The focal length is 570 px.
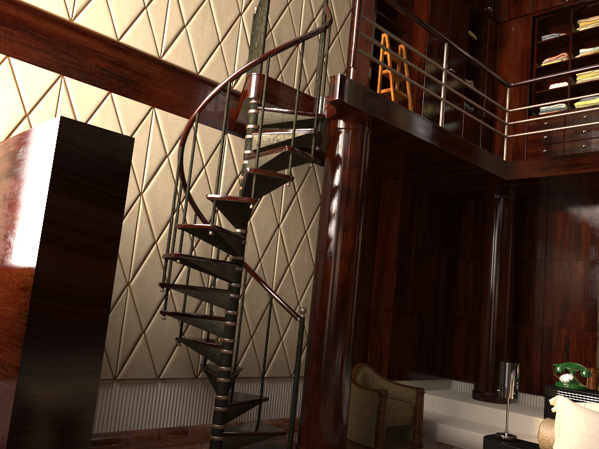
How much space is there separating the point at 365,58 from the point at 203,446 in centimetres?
339

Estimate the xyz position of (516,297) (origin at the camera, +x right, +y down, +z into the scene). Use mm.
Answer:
(2043, 685, 5360)

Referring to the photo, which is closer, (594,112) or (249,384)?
(249,384)

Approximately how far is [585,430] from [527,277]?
333cm

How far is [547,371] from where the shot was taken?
504 cm

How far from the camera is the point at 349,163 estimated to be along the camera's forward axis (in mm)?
3714

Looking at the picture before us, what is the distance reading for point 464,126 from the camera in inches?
223

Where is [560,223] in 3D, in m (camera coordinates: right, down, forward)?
(2.38, -0.01, 5.18)

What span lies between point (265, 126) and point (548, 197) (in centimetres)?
306

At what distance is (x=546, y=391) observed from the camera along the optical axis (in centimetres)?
299

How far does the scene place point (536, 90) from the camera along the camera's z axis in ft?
19.2

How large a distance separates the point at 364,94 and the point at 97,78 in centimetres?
169

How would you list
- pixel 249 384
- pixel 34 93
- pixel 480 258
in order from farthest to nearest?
pixel 480 258
pixel 249 384
pixel 34 93

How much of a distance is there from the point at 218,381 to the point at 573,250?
3.45m

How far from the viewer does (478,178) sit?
498 cm

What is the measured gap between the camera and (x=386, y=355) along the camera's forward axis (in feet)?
16.5

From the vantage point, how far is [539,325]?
5.16 m

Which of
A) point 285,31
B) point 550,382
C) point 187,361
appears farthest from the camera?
point 550,382

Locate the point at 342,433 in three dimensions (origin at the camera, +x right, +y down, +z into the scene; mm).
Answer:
(268, 1299, 3520)

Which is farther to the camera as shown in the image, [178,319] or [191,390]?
[191,390]

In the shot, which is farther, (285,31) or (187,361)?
(285,31)

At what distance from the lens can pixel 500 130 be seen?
5.93 metres

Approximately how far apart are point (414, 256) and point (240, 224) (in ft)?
7.79
